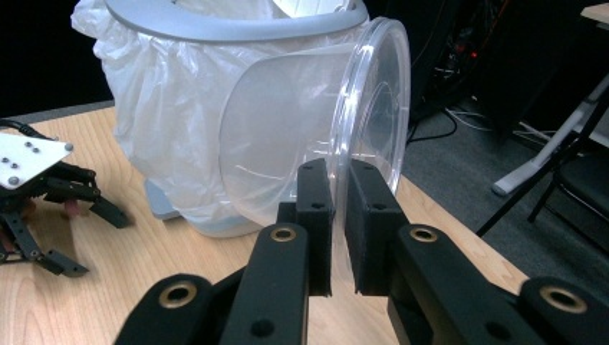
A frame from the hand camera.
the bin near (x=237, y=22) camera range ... 203 mm
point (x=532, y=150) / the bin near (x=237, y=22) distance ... 1960 mm
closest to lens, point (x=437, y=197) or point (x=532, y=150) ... point (x=437, y=197)
